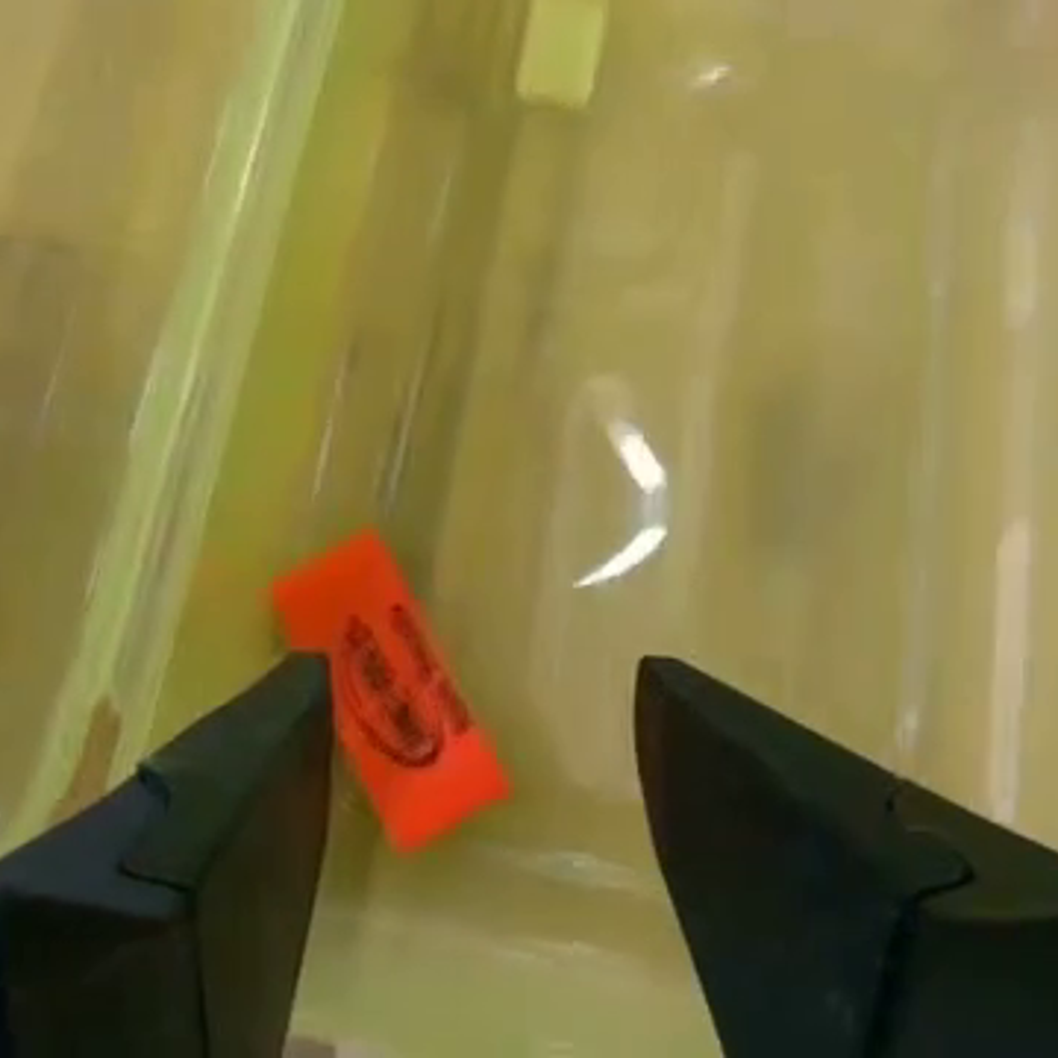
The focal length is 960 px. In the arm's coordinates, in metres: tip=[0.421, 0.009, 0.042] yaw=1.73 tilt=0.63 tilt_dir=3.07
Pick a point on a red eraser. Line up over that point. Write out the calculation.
Red eraser: pixel (395, 692)
Where the gripper would land: (431, 729)
Error right in the image ≈ -0.006 m
Error up in the image ≈ 0.007 m
Image right, in the arm's axes = (cos(yaw), sin(yaw)) = (cos(1.73), sin(1.73)) = (-0.159, 0.987)
Image up, in the arm's axes = (-sin(yaw), cos(yaw)) = (-0.987, -0.159)
Move = error right · image right + error up · image up = -0.006 · (-0.159, 0.987) + 0.007 · (-0.987, -0.159) = (-0.006, -0.007) m
New position = tip + move = (0.421, 0.009) + (-0.006, -0.007) = (0.415, 0.002) m
Distance to move = √((-0.006)² + (-0.007)²) = 0.009 m
Lined up already (within 0.02 m)? 0.009 < 0.02, so yes
